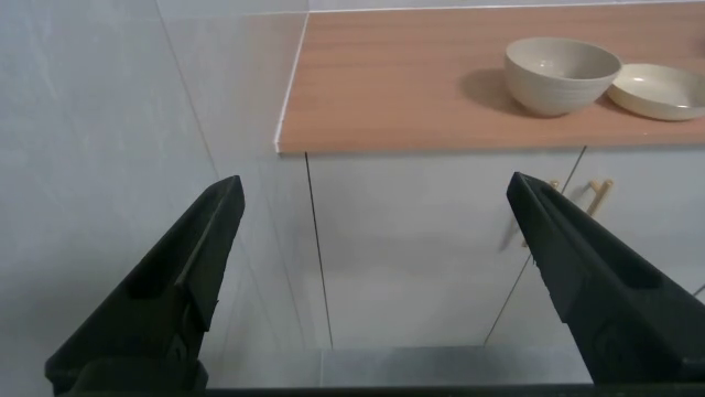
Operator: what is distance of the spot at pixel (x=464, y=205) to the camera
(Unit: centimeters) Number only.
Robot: 49
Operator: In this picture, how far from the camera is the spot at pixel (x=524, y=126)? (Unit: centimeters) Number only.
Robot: 42
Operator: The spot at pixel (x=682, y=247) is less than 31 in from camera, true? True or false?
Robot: True
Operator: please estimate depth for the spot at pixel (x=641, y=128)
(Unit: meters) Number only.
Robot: 0.41
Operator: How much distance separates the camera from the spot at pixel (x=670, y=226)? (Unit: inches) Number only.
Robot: 21
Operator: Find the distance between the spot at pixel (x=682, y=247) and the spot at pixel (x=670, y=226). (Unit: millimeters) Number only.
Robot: 71
